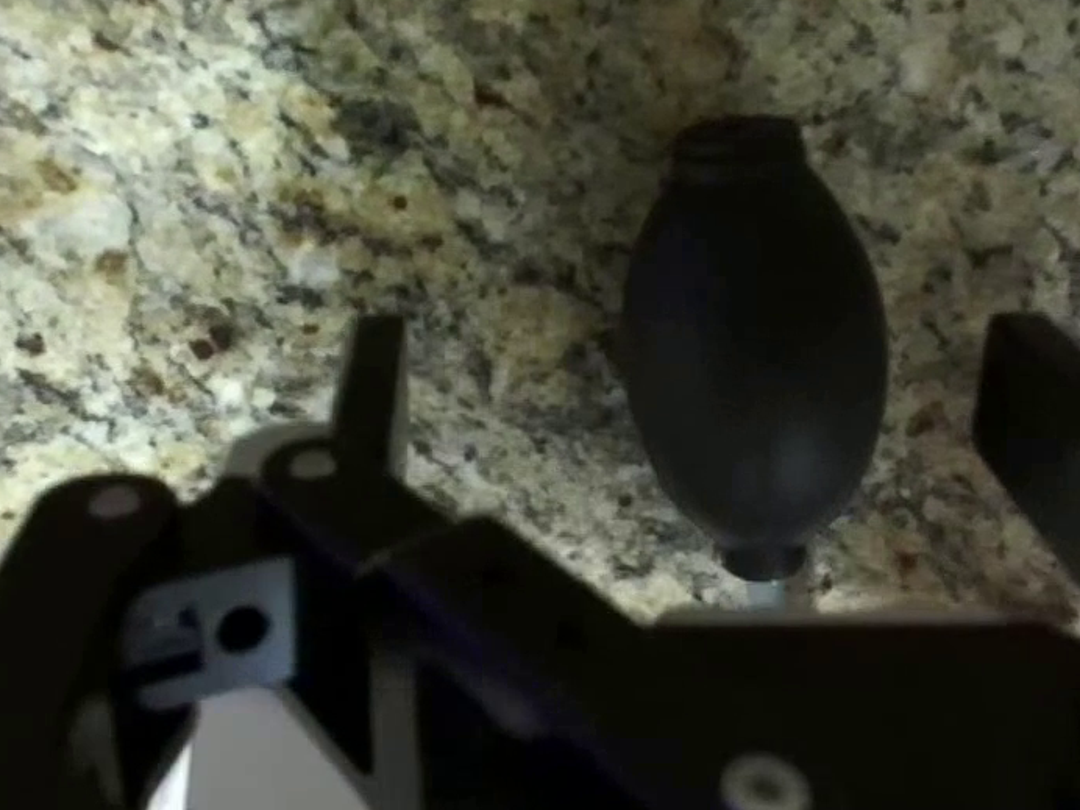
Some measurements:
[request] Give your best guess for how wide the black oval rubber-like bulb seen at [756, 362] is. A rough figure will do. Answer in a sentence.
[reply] The black oval rubber-like bulb seen at [756, 362] measures 5 centimeters across.
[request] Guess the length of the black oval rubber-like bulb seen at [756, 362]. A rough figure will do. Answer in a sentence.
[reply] Tip to tip, the black oval rubber-like bulb seen at [756, 362] measures about 9 centimeters.
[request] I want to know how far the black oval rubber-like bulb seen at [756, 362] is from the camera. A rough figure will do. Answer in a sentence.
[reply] The black oval rubber-like bulb seen at [756, 362] has a depth from the camera of 21 centimeters.
